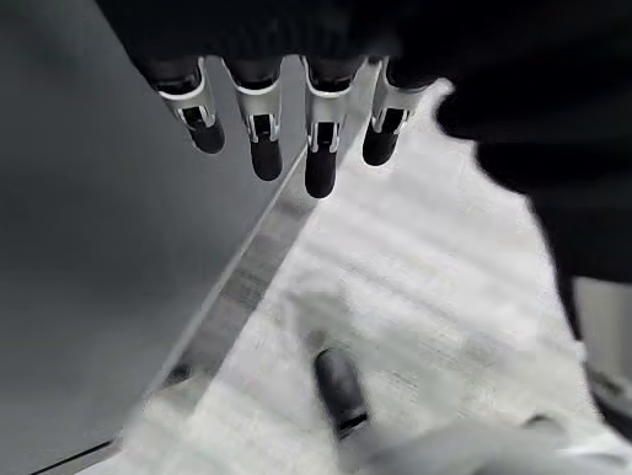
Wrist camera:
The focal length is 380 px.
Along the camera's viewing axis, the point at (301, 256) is 0.662 m out.
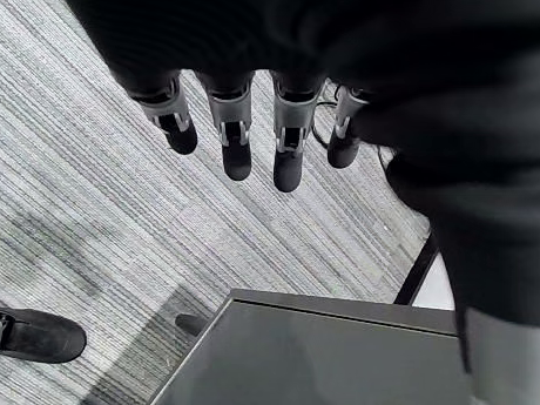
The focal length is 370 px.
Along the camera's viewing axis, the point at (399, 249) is 0.936 m out.
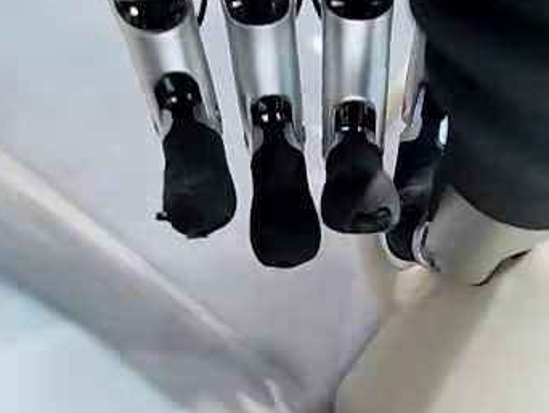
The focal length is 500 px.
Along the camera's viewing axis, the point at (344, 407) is 0.142 m out.
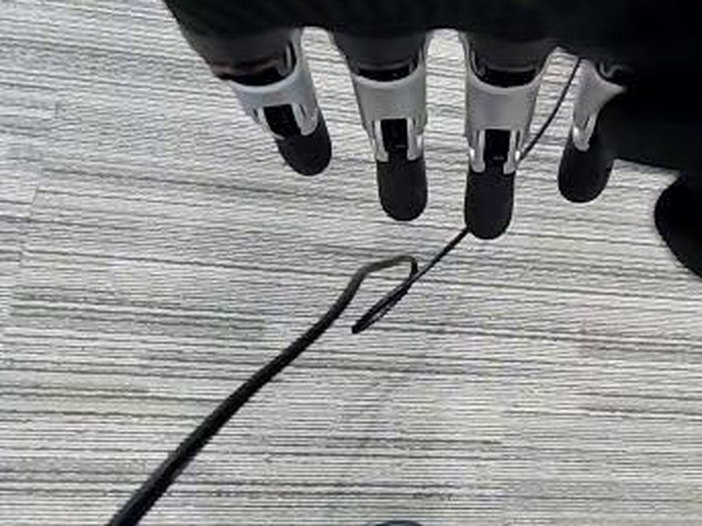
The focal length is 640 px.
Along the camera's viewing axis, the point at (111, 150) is 0.688 m out.
